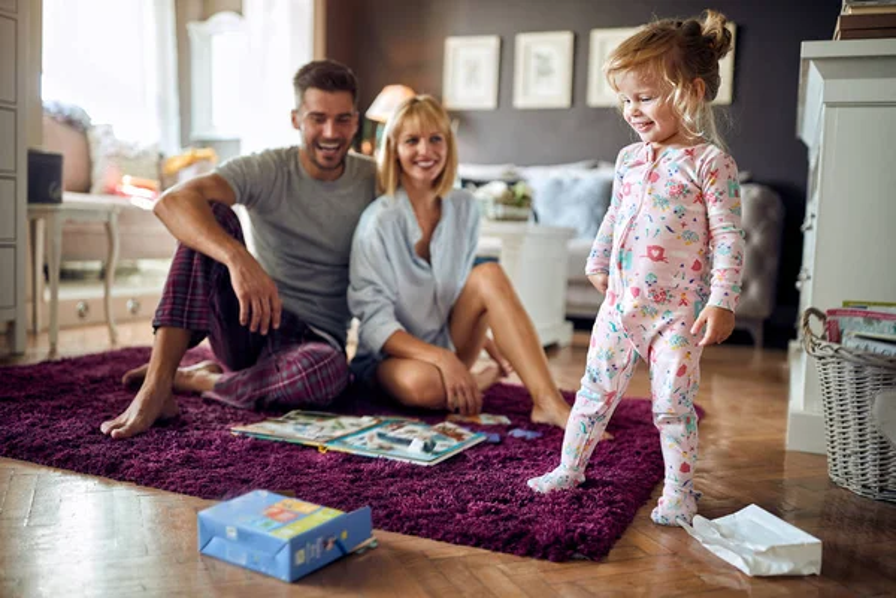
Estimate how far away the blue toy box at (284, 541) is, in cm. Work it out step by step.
Endpoints: (197, 515), (370, 543)
Physical span ≈ 24.8 cm
Span in the image = √((370 - 197)² + (543 - 515)²) = 175 px
Focal length ≈ 830 px
Depth = focal length × physical span / span in the image = 830 × 24.8 / 175 = 117.6 cm
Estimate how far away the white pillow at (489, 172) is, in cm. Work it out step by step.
Endpoints: (458, 172), (520, 173)
Physical span ≈ 38.3 cm
Span in the image = √((520 - 458)² + (173 - 172)²) = 62 px
Depth = focal length × physical span / span in the image = 830 × 38.3 / 62 = 512.7 cm
